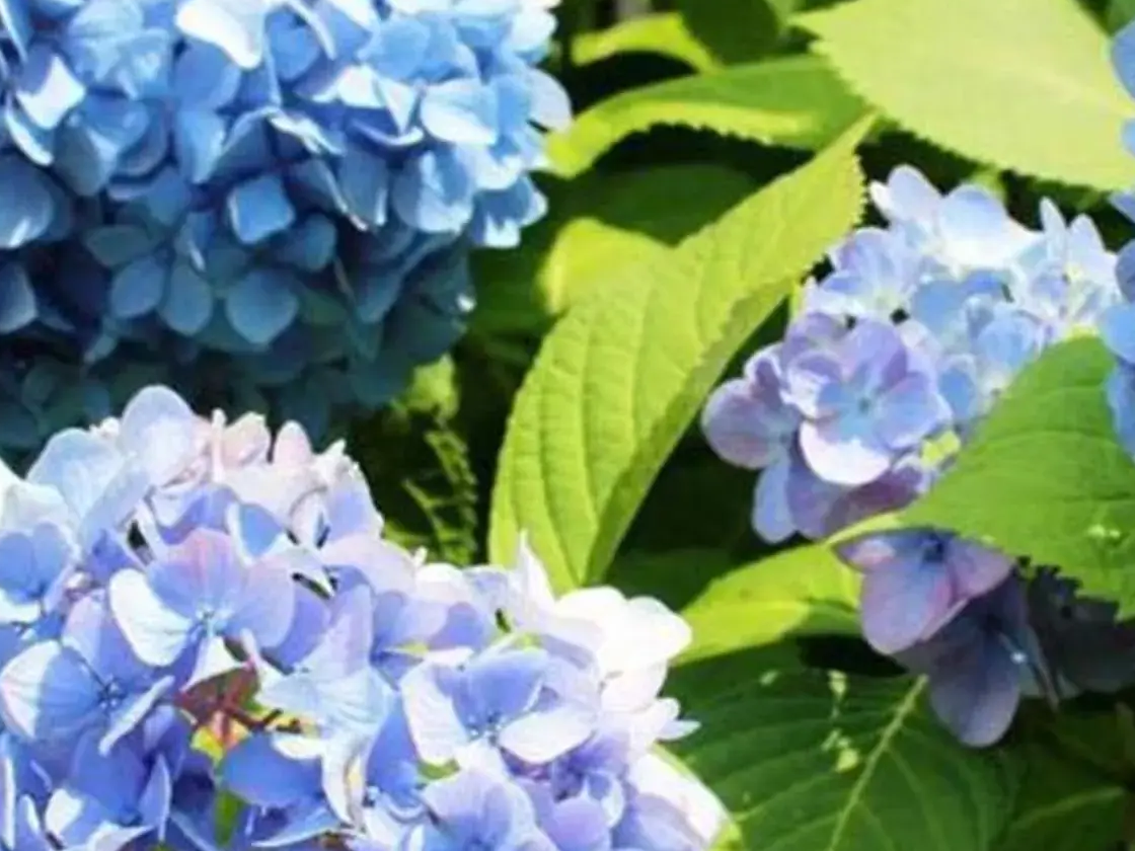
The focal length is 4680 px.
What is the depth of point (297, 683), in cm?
66.6
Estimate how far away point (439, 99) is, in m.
0.848
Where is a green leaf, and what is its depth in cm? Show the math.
Location: (651, 366)
Endpoints: (493, 554), (851, 138)
Apparent span = sqrt((851 - 493)**2 + (554 - 138)**2) = 549 px
Physical span ~ 9.2 cm
Distance from the camera = focal length * physical span / apparent span = 4680 * 9.2 / 549 = 78.4 cm
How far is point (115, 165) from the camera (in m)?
0.820
